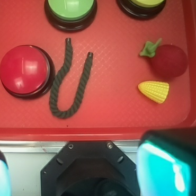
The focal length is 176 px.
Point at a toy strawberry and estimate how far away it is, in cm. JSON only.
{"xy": [168, 60], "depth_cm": 25.9}
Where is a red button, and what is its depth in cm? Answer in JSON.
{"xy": [24, 70], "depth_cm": 25.2}
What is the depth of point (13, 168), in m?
0.277
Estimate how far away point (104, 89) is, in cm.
28.8
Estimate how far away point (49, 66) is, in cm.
26.6
